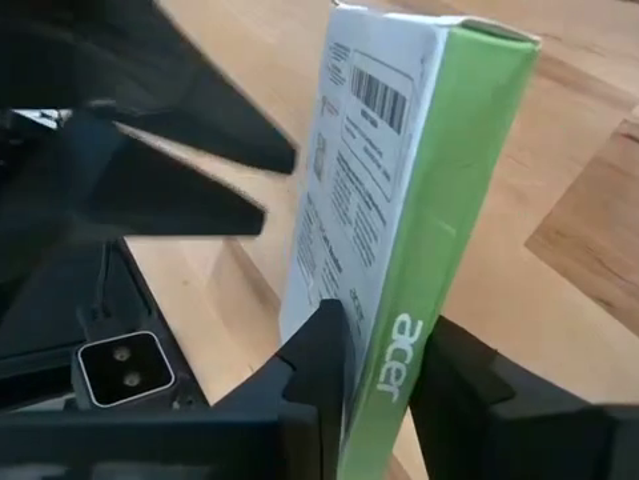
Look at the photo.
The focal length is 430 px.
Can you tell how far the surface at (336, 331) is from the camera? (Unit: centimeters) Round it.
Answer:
9
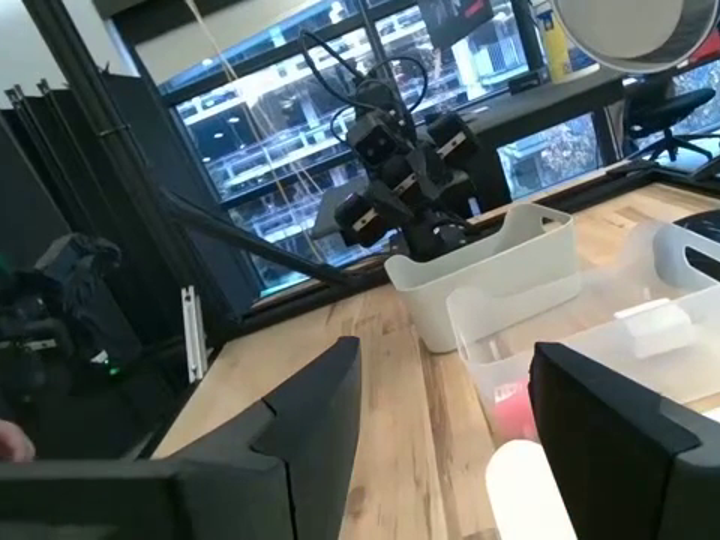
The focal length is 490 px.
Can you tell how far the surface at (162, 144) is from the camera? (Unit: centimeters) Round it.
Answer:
338
